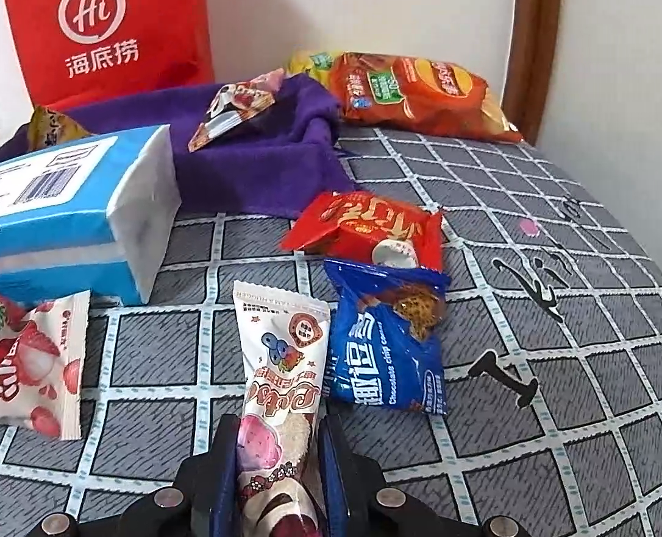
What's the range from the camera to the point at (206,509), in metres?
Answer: 0.064 m
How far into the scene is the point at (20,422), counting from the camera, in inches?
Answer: 3.8 in
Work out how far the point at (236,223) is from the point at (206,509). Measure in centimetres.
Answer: 16.4 cm
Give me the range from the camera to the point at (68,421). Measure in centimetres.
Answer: 10.5 cm
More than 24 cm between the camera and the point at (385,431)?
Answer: no
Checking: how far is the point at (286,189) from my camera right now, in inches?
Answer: 8.3 in
